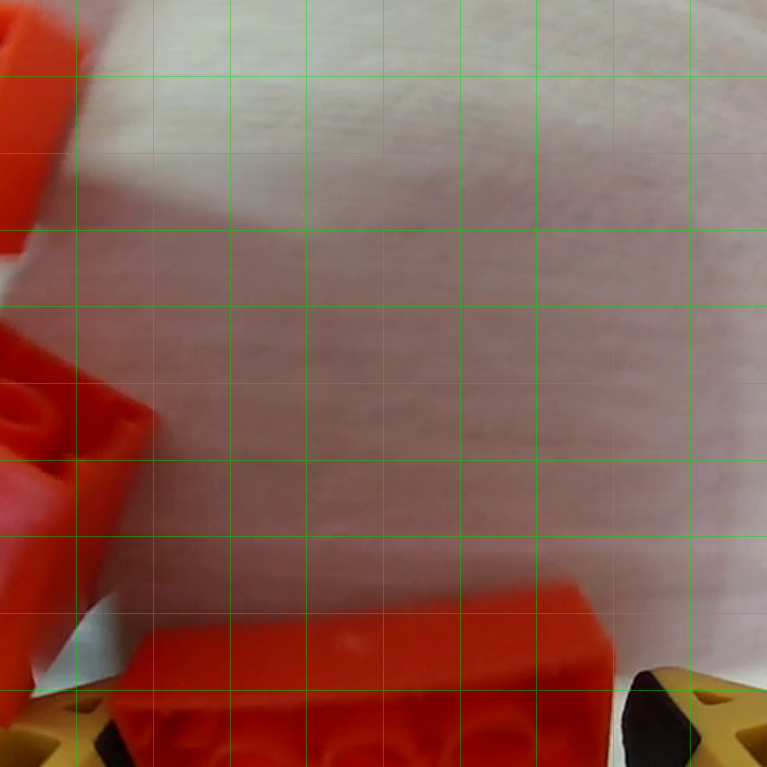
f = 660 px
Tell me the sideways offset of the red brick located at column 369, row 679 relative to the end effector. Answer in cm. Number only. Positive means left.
0.5

